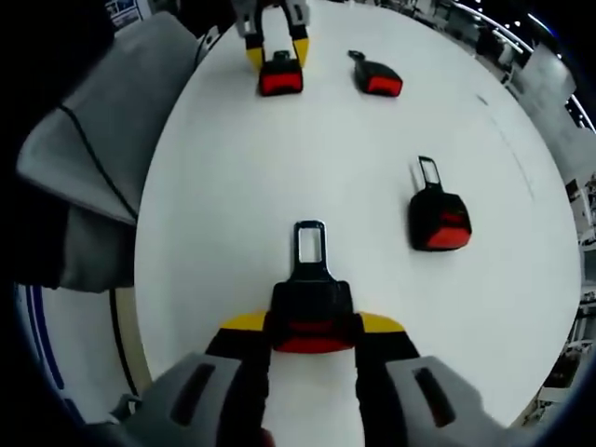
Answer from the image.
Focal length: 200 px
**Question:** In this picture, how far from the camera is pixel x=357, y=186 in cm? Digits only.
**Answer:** 15.8

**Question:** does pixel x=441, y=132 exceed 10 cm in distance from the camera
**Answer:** Yes.

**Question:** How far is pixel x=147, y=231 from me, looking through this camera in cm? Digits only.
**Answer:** 14.7

